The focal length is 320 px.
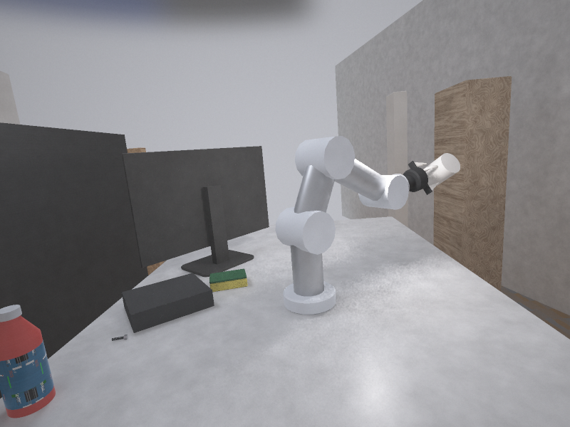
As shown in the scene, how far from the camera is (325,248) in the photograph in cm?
73.0

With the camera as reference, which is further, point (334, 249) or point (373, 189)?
point (334, 249)

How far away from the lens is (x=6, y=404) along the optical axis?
49.4 centimetres

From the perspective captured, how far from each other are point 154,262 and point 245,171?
1.512ft

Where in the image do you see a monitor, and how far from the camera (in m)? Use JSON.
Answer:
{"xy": [196, 203], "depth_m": 1.056}

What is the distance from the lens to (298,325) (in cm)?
69.3

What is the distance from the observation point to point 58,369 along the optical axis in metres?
0.61

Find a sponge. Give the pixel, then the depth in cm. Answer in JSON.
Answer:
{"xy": [228, 280], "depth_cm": 90.5}

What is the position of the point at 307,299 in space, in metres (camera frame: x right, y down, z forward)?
(0.052, 0.199, 0.733)

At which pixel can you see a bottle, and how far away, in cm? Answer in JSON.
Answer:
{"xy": [23, 365], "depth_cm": 48.9}

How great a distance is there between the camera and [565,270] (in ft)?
6.75

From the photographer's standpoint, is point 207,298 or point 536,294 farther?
point 536,294

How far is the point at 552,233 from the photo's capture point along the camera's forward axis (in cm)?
211.0

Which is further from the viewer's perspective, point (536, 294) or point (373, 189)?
point (536, 294)

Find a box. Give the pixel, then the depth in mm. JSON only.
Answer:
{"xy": [166, 301], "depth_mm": 762}

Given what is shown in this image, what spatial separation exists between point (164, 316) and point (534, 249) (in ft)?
8.30

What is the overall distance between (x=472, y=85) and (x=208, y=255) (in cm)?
138.8

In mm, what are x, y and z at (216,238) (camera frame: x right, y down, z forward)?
(-236, 84, 1093)

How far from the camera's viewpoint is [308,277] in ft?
2.43

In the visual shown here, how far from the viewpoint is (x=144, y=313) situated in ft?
2.37
